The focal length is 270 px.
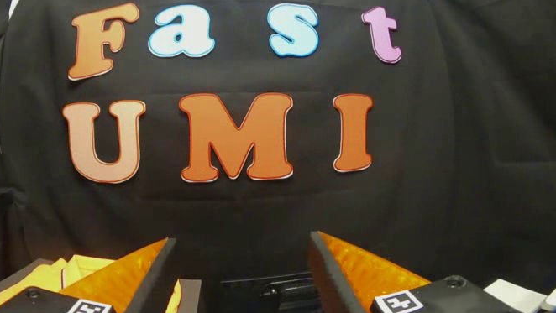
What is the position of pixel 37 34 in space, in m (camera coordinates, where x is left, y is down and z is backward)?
(0.971, -0.542, -0.649)

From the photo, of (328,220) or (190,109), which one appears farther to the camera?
(328,220)

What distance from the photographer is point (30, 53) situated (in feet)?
2.127

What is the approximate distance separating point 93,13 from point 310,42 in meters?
0.869

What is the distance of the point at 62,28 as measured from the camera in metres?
0.686

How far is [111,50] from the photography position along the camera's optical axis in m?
0.758

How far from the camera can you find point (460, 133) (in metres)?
1.097

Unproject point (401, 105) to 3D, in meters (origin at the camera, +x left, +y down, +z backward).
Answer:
(-0.516, -0.224, -1.019)

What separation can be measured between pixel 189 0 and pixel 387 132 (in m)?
0.964

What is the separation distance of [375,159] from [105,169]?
0.982 meters

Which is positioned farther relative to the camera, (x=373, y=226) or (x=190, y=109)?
(x=373, y=226)

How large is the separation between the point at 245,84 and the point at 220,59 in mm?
132

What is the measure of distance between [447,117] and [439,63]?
299mm

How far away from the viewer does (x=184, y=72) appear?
824 mm

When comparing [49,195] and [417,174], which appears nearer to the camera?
[49,195]

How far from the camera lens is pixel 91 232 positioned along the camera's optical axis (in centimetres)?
79.5

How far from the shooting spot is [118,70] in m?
0.772

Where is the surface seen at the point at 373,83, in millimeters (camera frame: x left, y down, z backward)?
(-383, -314, -981)

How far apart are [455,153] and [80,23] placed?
5.888ft

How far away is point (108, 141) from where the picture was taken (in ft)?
2.571

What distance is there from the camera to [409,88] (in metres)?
1.027
